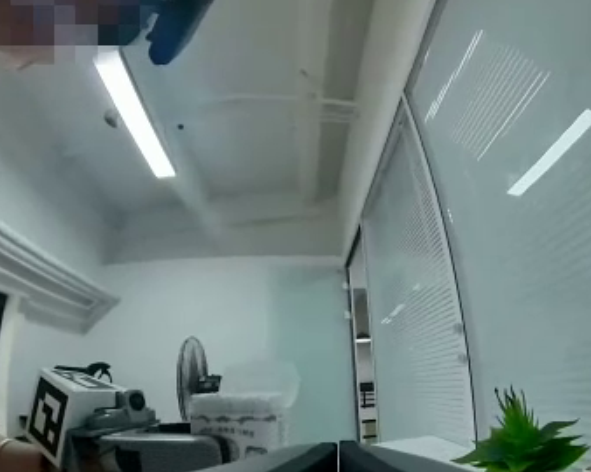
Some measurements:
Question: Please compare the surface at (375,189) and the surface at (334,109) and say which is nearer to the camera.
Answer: the surface at (375,189)

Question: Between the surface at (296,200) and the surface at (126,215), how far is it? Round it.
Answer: 2.3 m

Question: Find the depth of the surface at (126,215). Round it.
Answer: 3.5 m

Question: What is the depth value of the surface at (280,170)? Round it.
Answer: 3.2 m

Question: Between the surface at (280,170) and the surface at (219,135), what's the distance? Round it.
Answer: 0.8 m

